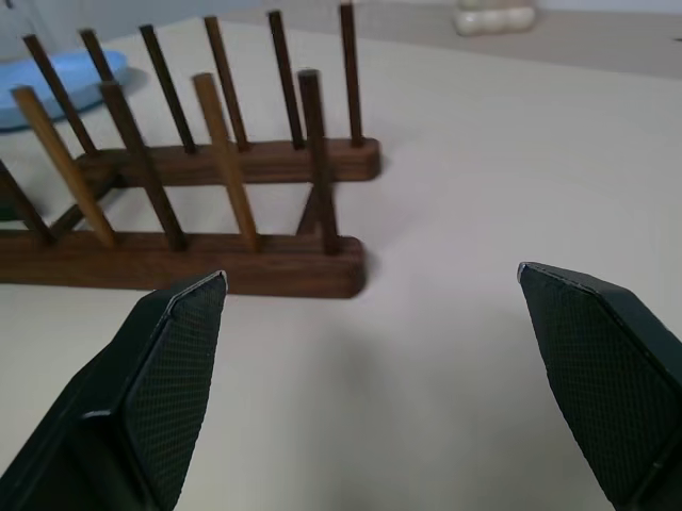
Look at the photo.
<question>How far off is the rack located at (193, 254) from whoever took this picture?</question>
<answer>20.4 cm</answer>
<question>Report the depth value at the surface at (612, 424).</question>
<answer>6.8 cm</answer>
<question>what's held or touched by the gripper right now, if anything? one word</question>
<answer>nothing</answer>
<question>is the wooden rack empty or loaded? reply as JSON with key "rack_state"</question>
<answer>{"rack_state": "empty"}</answer>
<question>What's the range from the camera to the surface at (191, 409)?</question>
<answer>7.7 cm</answer>
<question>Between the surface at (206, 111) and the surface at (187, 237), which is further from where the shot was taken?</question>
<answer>The surface at (187, 237)</answer>
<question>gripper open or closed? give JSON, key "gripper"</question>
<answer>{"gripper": "open"}</answer>
